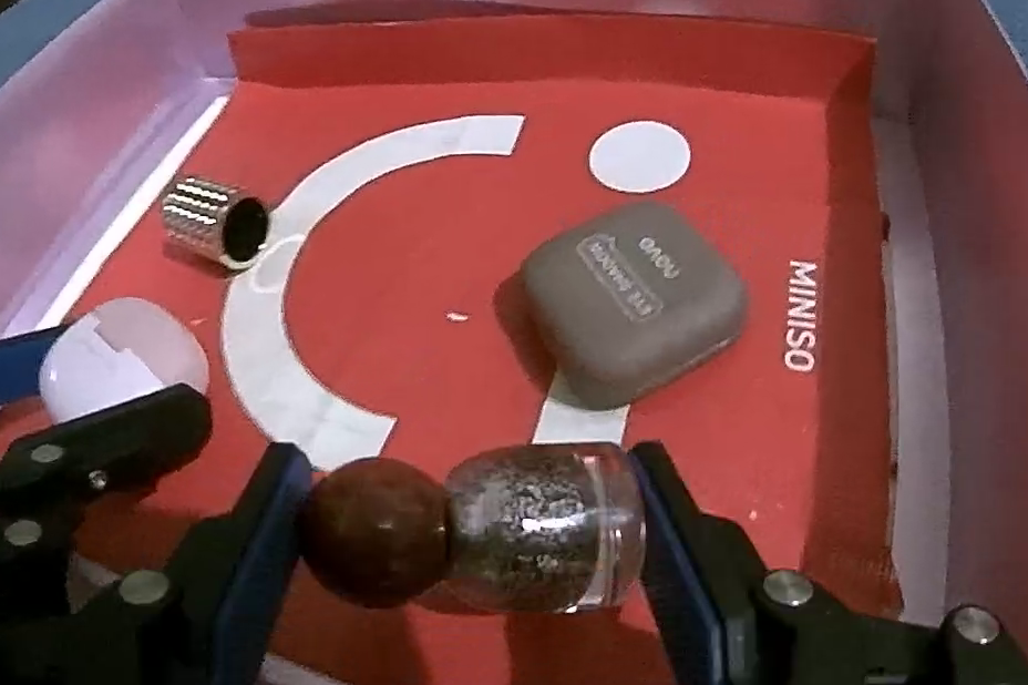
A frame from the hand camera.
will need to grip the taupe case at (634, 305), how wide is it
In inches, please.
1.9 inches
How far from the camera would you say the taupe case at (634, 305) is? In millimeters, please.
153 millimeters
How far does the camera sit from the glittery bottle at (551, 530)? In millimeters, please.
96 millimeters
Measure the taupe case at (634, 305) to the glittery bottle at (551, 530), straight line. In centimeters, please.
7.0 centimeters
